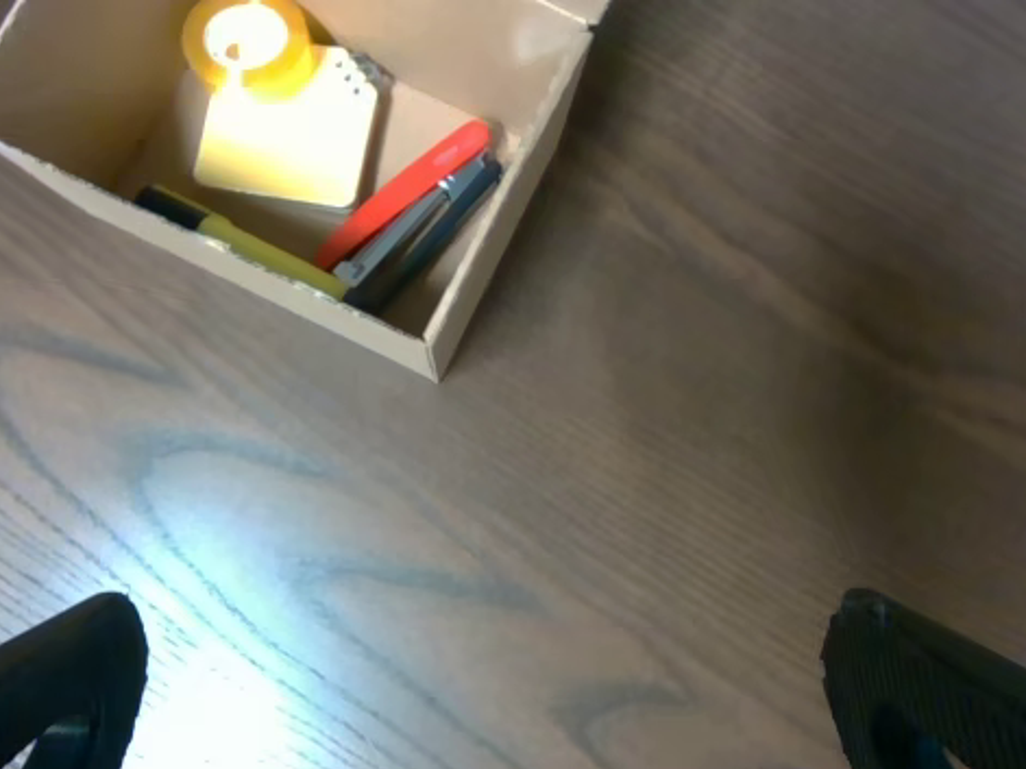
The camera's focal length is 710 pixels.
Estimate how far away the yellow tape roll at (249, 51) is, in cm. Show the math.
Real span: about 6.0 cm
Edge pixels: (184, 50), (314, 50)
Span in the image = 314 - 184 = 130 px
Depth = focal length * real span / span in the image = 710 * 6.0 / 130 = 32.8 cm
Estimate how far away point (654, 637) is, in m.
0.328
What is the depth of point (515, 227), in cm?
34.8
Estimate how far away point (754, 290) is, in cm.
35.0
